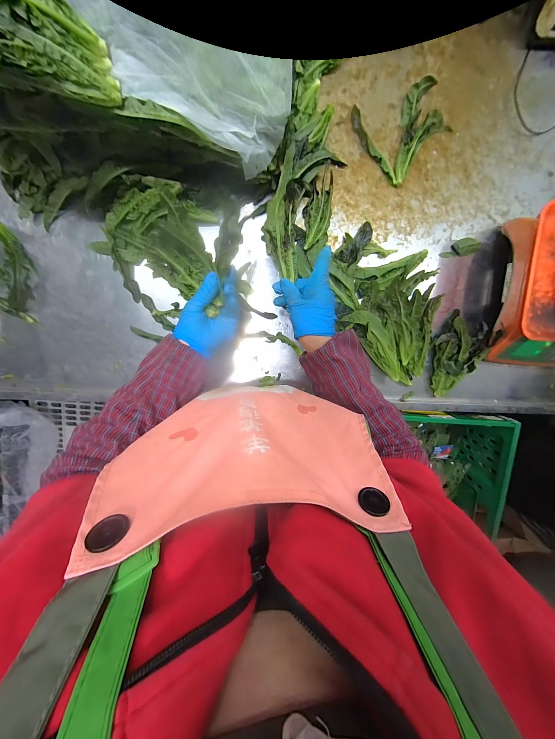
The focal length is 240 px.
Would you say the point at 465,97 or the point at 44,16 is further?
the point at 465,97

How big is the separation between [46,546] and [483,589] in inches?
10.75

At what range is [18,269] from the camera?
1.575 ft

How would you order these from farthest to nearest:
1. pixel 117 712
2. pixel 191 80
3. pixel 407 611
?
pixel 191 80
pixel 407 611
pixel 117 712

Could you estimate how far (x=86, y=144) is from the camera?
1.235 ft

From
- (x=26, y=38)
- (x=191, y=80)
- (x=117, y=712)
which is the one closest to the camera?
(x=117, y=712)

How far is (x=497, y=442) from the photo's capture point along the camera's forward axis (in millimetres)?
588

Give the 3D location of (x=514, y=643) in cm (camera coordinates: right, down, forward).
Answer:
(13.5, 15.6, 13.6)

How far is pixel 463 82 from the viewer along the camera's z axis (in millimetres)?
477

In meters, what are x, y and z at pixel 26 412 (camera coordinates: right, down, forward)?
(-0.688, 0.119, 0.657)

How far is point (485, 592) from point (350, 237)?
53.7 cm

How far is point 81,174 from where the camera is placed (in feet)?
1.37

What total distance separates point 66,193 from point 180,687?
2.300 feet

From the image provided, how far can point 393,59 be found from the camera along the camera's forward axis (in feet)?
1.55

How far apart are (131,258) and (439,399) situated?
28.79 inches

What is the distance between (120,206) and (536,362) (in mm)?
900

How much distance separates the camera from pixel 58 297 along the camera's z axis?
504 mm

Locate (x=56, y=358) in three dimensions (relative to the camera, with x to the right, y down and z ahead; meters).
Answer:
(-0.474, -0.024, 0.514)

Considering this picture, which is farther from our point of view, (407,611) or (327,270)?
(327,270)

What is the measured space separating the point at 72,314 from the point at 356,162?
0.67 m

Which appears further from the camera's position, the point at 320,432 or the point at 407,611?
the point at 320,432

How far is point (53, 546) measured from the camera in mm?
147

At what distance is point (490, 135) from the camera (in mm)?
496
